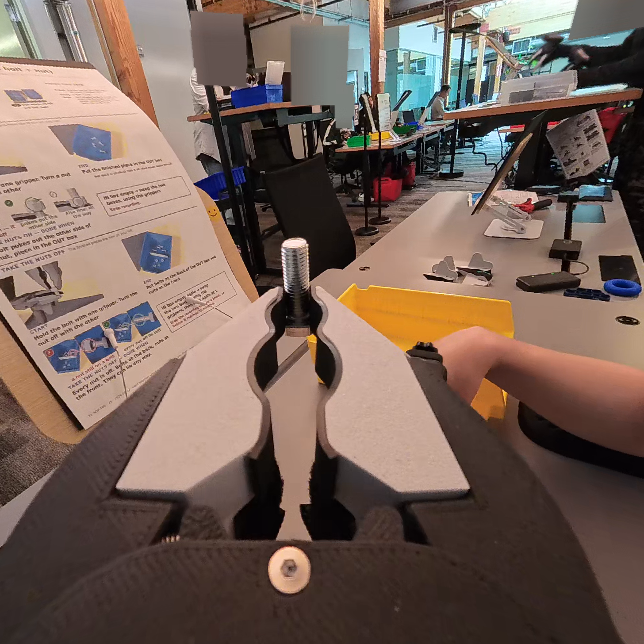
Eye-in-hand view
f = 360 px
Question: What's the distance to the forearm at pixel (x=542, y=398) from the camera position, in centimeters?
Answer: roughly 41.7 centimeters

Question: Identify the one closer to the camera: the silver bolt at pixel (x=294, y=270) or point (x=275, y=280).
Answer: the silver bolt at pixel (x=294, y=270)

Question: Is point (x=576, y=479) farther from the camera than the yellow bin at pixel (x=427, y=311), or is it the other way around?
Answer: the yellow bin at pixel (x=427, y=311)

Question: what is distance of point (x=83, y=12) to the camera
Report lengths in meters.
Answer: roughly 3.585 meters

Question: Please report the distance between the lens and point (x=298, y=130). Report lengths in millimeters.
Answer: roughly 4661 millimeters

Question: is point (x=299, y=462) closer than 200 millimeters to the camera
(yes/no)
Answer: no

